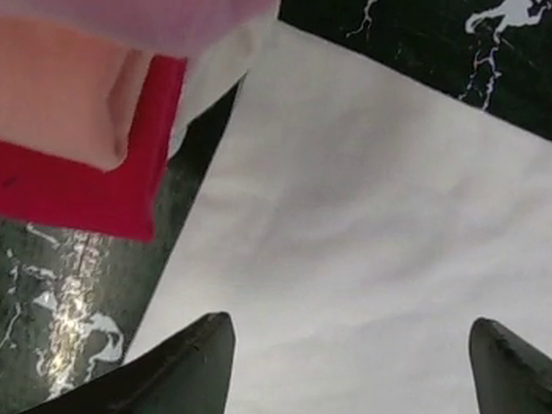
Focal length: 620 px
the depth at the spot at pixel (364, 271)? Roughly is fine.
20 cm.
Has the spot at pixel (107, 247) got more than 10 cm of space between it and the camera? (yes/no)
Yes.
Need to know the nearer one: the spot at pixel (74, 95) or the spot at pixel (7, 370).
The spot at pixel (74, 95).
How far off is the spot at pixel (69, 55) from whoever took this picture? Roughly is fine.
12 cm.
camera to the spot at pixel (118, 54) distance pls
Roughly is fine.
12 cm.
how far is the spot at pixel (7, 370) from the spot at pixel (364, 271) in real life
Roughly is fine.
12 cm.
